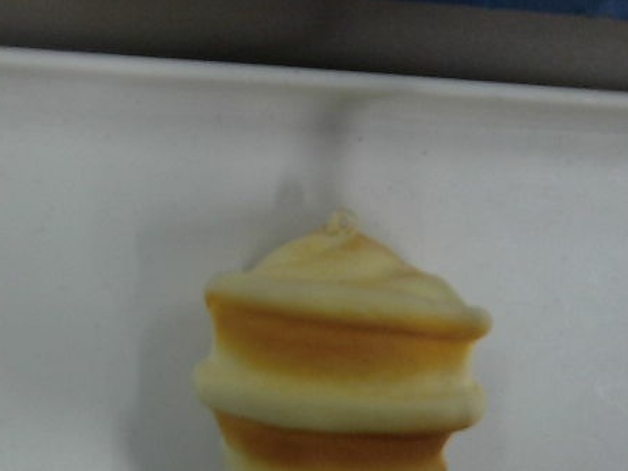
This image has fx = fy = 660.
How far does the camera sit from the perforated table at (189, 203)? I'd need a view that shows the perforated table, and this one doesn't.
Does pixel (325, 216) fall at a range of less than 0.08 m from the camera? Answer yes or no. No.
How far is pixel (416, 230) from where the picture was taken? Roughly 0.157 m from the viewpoint.
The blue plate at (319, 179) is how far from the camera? I don't see the blue plate anywhere in the frame.
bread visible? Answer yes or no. Yes.
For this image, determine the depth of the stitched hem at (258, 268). The camera can't see the stitched hem from here.
